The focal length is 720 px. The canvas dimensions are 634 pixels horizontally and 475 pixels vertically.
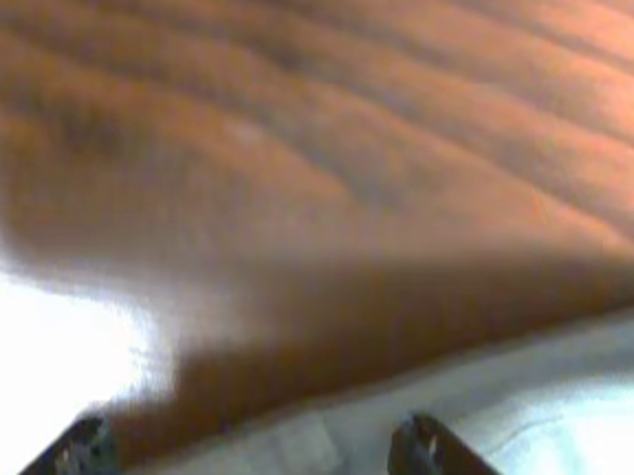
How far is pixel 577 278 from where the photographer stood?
6.82 inches

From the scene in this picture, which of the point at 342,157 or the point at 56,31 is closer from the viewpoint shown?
the point at 56,31

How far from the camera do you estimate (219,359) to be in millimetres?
154

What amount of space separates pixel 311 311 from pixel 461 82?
0.059 metres

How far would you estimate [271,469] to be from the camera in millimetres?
155

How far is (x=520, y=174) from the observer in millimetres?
163

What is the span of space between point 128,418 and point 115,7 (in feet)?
0.279

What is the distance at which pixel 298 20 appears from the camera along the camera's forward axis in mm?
141

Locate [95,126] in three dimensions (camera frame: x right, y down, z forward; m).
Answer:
(-0.043, -0.022, 0.135)

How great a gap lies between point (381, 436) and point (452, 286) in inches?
1.47

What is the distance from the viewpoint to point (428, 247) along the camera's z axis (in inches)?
6.33

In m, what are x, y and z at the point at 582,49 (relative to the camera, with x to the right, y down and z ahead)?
(0.058, -0.041, 0.159)

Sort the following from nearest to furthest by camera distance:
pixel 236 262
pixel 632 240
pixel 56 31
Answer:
pixel 56 31 → pixel 236 262 → pixel 632 240

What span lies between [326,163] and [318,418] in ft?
0.188

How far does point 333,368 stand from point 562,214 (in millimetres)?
63

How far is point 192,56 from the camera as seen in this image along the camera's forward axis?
13.7cm

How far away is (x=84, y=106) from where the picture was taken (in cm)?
13.4

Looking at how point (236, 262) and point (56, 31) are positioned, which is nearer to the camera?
point (56, 31)

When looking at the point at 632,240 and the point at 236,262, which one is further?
the point at 632,240

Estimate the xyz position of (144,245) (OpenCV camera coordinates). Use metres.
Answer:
(-0.035, 0.002, 0.144)

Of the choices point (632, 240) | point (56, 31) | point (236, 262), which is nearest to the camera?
point (56, 31)

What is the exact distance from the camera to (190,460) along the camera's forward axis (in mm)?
155

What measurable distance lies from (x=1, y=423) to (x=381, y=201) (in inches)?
3.63
